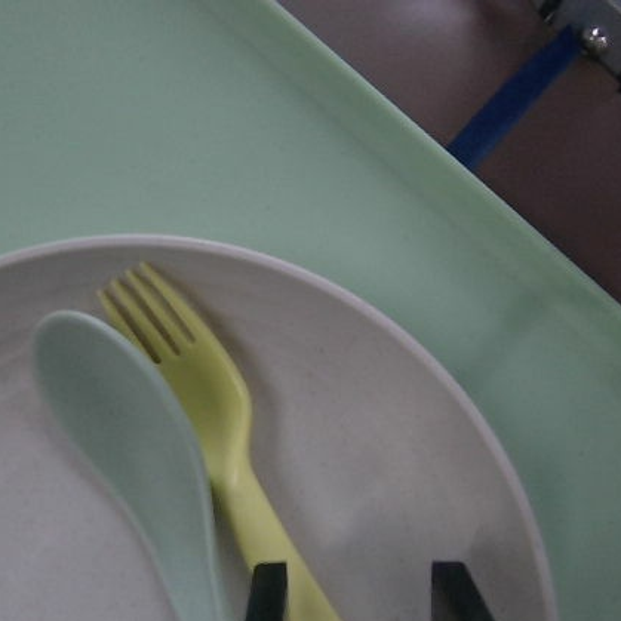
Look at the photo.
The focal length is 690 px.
Q1. Reading the photo left to right like a line of English text, do you come to the fork at pixel (143, 304) before or after the photo's centre?
A1. Before

Q2. If the photo is revealed on screen with an upward wipe, which of the spoon at pixel (116, 406) or the fork at pixel (143, 304) shows up first?
A2. The spoon

Q3. From the camera's view, if a tape measure were pulled out from the fork at pixel (143, 304) to reach the gripper, which way would it extend, left or right?
A3. Right

